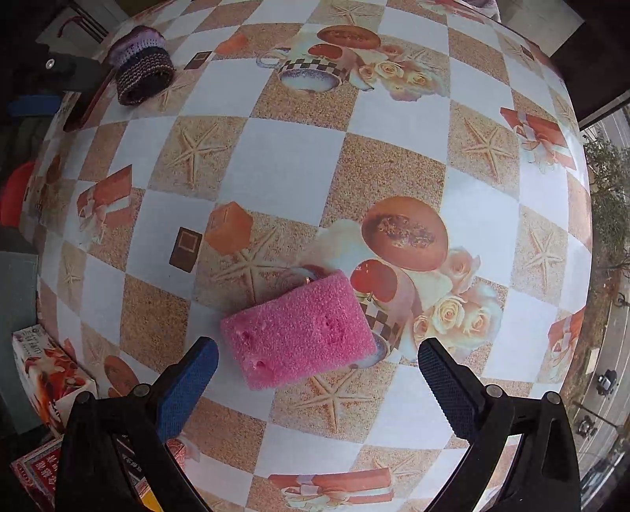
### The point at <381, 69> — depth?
About 5.1in

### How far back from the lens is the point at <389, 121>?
About 5.1in

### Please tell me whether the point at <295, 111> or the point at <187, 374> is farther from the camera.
The point at <295, 111>

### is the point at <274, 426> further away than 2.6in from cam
Yep

